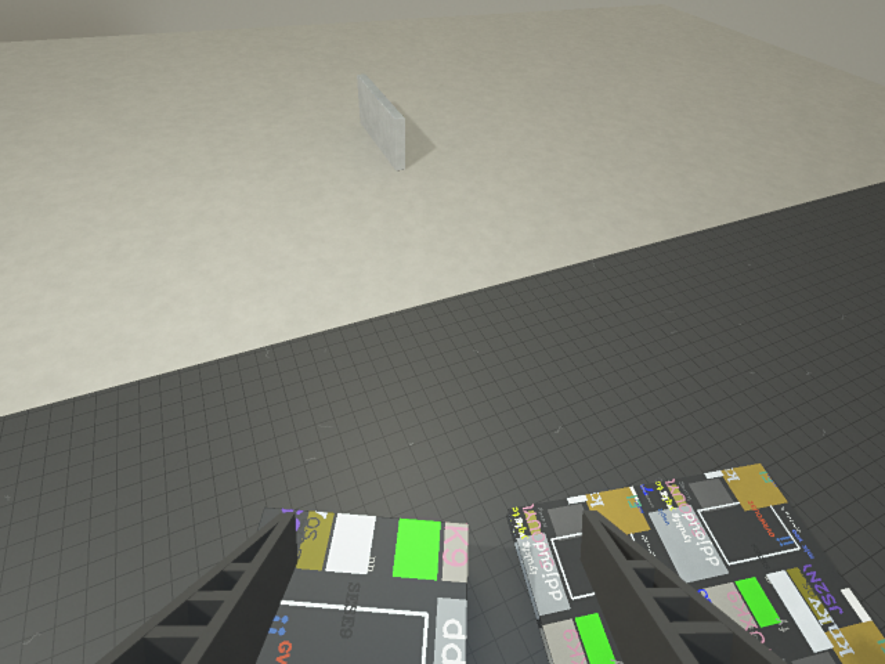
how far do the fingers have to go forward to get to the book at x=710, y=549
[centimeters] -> 18.0 centimeters
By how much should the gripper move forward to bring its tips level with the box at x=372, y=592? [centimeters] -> 11.2 centimeters
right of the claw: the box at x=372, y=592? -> no
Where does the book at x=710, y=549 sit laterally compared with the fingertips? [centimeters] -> right: 18.3 centimeters
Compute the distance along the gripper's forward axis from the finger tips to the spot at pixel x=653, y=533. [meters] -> 0.188 meters
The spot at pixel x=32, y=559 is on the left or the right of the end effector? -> left
